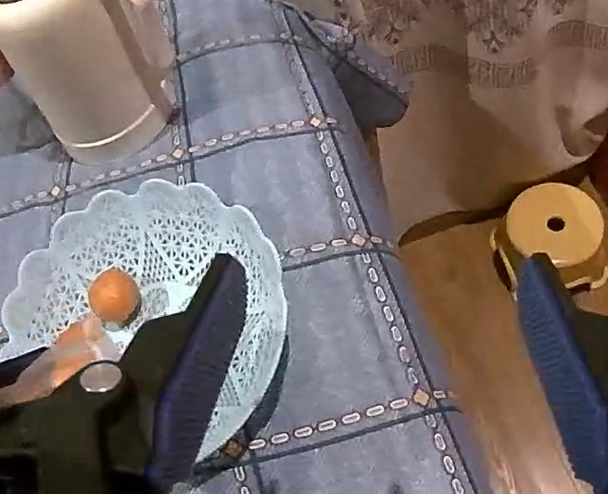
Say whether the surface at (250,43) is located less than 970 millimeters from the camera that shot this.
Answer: Yes
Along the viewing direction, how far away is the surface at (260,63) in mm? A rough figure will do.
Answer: About 542 millimeters
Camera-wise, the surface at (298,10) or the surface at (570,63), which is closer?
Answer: The surface at (298,10)
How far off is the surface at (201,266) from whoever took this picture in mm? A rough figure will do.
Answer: About 427 millimeters
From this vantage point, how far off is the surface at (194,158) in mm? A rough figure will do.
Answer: About 490 millimeters
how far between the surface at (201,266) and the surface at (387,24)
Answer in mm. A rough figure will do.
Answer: About 511 millimeters
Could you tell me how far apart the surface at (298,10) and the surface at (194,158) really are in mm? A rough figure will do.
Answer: About 272 millimeters
